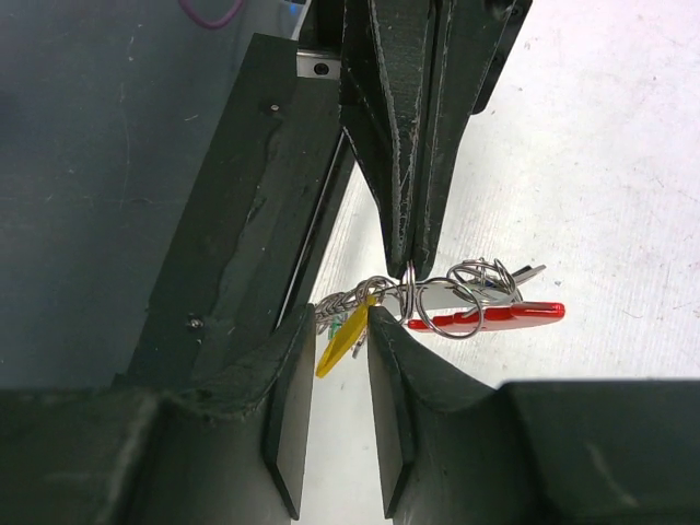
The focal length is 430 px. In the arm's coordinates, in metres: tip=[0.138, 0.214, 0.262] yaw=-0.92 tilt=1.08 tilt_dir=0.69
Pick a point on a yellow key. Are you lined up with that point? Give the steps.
Yellow key: at (351, 330)
Spot straight below the gripper: (344, 319)
Offset right in the image ≈ 0.003 m
Offset up in the image ≈ -0.004 m
Image right, in the arm's axes = (cos(yaw), sin(yaw)) = (cos(-0.92), sin(-0.92)) = (0.606, -0.796)
Image up, in the arm's axes = (-sin(yaw), cos(yaw)) = (0.796, 0.606)
Move = offset right × image right + offset up × image up = 0.003 × (0.606, -0.796) + (-0.004) × (0.796, 0.606) = (-0.001, -0.005) m
Goal = tip + move = (0.138, 0.214) + (-0.001, -0.005) = (0.137, 0.209) m
Length of the move = √((-0.001)² + (-0.005)²) = 0.005 m
Lined up (within 0.02 m)? 0.005 < 0.02, so yes
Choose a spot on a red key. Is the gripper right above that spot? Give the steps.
Red key: at (521, 314)
Spot straight below the gripper: (344, 319)
Offset right in the image ≈ 0.068 m
Offset up in the image ≈ 0.001 m
Image right, in the arm's axes = (cos(yaw), sin(yaw)) = (cos(-0.92), sin(-0.92)) = (0.606, -0.796)
Image up, in the arm's axes = (-sin(yaw), cos(yaw)) = (0.796, 0.606)
Move = offset right × image right + offset up × image up = 0.068 × (0.606, -0.796) + 0.001 × (0.796, 0.606) = (0.042, -0.054) m
Goal = tip + move = (0.138, 0.214) + (0.042, -0.054) = (0.180, 0.160) m
Length of the move = √(0.042² + (-0.054)²) = 0.068 m
Lined up (within 0.02 m)? 0.068 ≥ 0.02, so no
